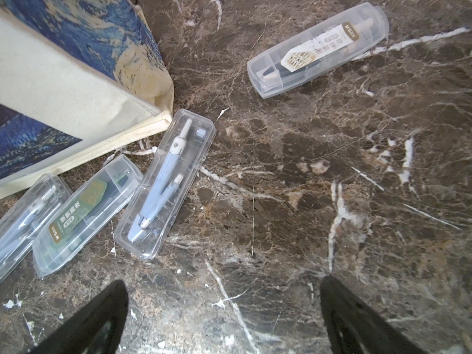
- For alignment with the marble @ x=344, y=178, how much vertical motion in the tool frame does the gripper need?
- Offset is 0.7 centimeters up.
- Should the hand be moved left or right to match up with the marble @ x=344, y=178?
- That's right.
- Teleop check — nudging the hand 20 centimeters forward, would it still be short of the frosted case @ x=0, y=251?
- no
- how much further forward from the fingertips to the marble @ x=344, y=178
- 9.5 centimeters more.
